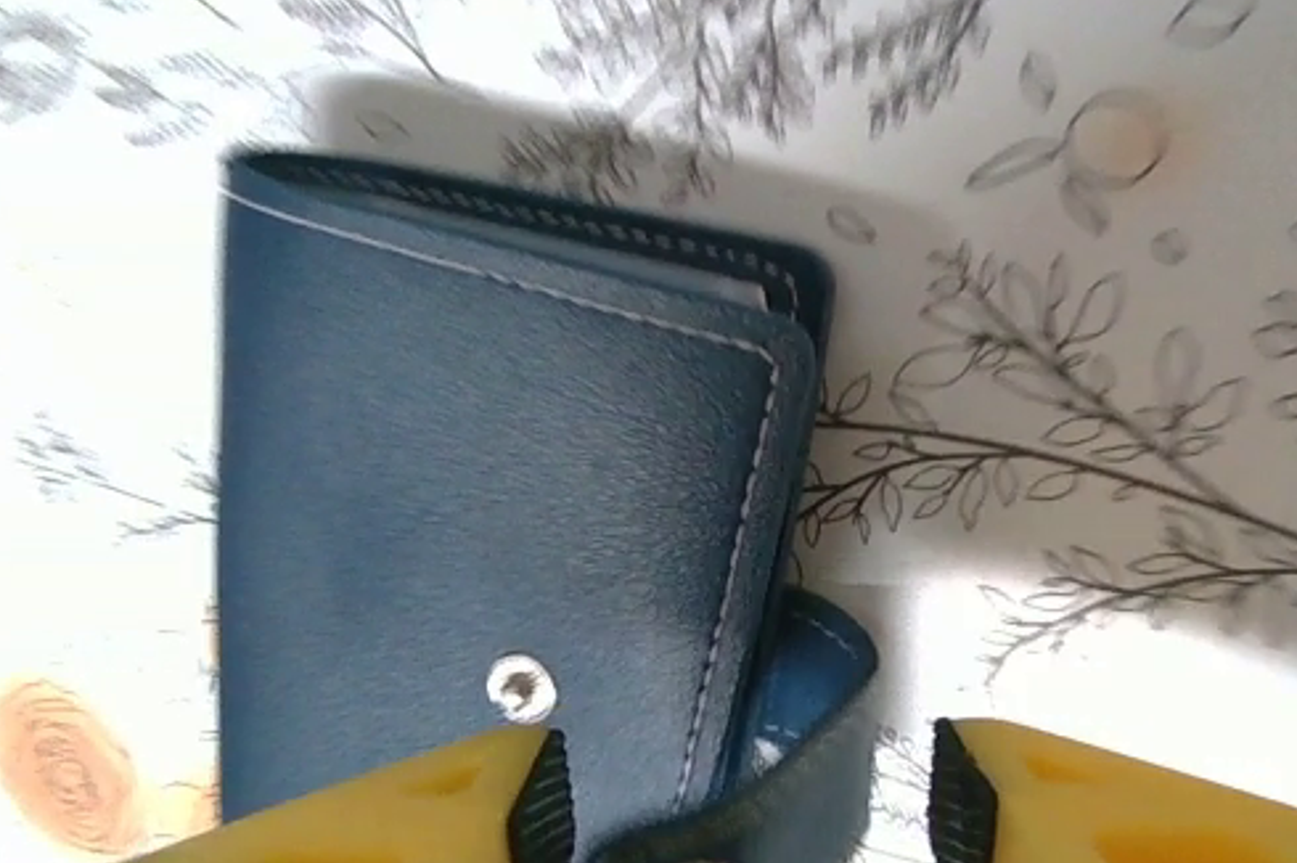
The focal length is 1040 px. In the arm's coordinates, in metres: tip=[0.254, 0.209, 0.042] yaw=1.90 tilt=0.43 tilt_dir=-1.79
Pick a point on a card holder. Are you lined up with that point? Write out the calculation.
Card holder: at (514, 416)
Going straight down, the gripper lands at: (774, 733)
Gap right in the picture ≈ -0.033 m
Gap up in the picture ≈ 0.026 m
Picture right, in the arm's axes = (cos(yaw), sin(yaw)) = (cos(1.90), sin(1.90)) = (-0.323, 0.946)
Picture up, in the arm's axes = (-sin(yaw), cos(yaw)) = (-0.946, -0.323)
Move = gap right × picture right + gap up × picture up = -0.033 × (-0.323, 0.946) + 0.026 × (-0.946, -0.323) = (-0.014, -0.040) m
Goal = tip + move = (0.254, 0.209) + (-0.014, -0.040) = (0.240, 0.169) m
Distance to move = √((-0.014)² + (-0.040)²) = 0.042 m
Lined up (within 0.02 m)? 0.042 ≥ 0.02, so no
